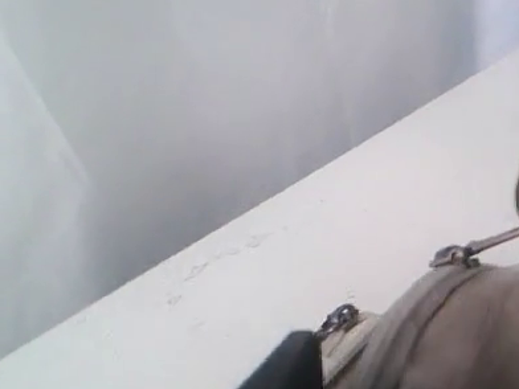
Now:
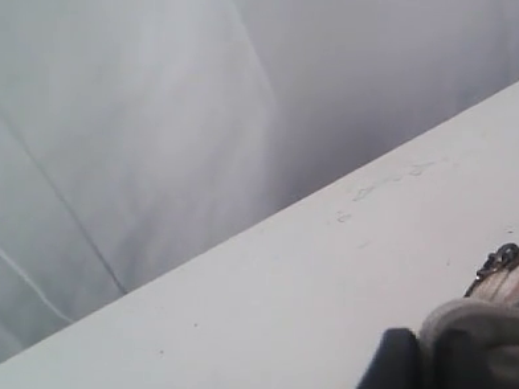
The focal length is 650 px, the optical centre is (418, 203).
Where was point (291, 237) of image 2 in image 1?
[115, 325]
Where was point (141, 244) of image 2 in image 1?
out of view
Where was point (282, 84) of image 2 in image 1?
[98, 161]
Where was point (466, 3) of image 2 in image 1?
[297, 72]
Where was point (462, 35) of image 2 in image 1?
[296, 103]
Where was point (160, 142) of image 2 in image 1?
out of view
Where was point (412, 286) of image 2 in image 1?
[248, 365]
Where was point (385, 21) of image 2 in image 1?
[212, 93]
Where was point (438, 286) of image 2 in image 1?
hidden
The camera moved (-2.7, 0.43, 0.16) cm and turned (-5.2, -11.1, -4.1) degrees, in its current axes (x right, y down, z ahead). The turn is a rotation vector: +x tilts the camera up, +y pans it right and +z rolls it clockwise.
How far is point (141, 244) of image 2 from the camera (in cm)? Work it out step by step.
In image 1: out of view, so can't triangulate
Estimated depth ≈ 51.3 cm
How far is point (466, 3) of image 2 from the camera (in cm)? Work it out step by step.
In image 1: (297, 72)
Lens distortion: small
With the camera's turn undone = (297, 72) rotated by (5.2, 11.1, 4.1) degrees = (435, 8)
Disparity in x = 435 - 466 = -31 px
Pixels from centre = 435 - 418 = 17 px
Depth = (focal length × move right - pixels from centre × move ahead) / disparity = (650 × (-2.7) - 17 × 0.16) / (-31) = (-1755 - 2.72) / (-31) = -1757.72 / (-31) = 56.7 cm
